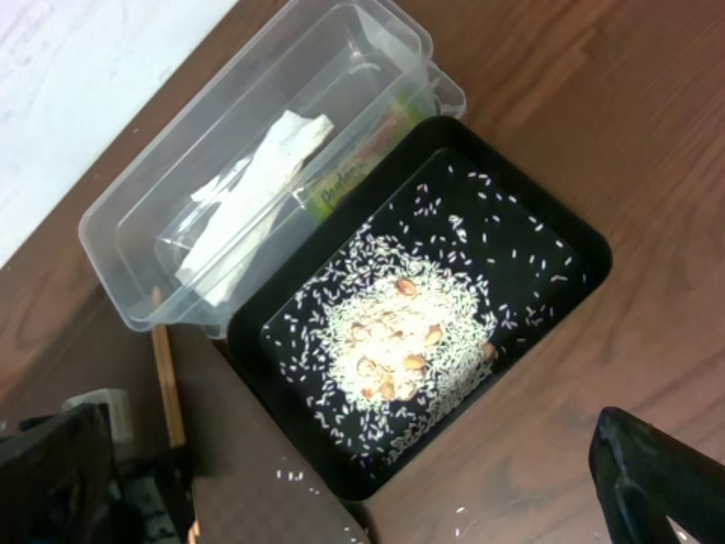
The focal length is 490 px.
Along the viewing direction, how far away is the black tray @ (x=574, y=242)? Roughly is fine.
The black tray @ (x=574, y=242) sits about 38 cm away.
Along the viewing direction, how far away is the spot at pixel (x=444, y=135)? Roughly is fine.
The spot at pixel (x=444, y=135) sits about 42 cm away.
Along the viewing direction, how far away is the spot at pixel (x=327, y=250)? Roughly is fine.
The spot at pixel (x=327, y=250) sits about 44 cm away.
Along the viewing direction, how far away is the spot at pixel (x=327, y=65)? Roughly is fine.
The spot at pixel (x=327, y=65) sits about 48 cm away.
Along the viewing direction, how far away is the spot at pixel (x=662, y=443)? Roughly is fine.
The spot at pixel (x=662, y=443) sits about 8 cm away.
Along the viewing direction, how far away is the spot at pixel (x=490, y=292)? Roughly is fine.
The spot at pixel (x=490, y=292) sits about 39 cm away.
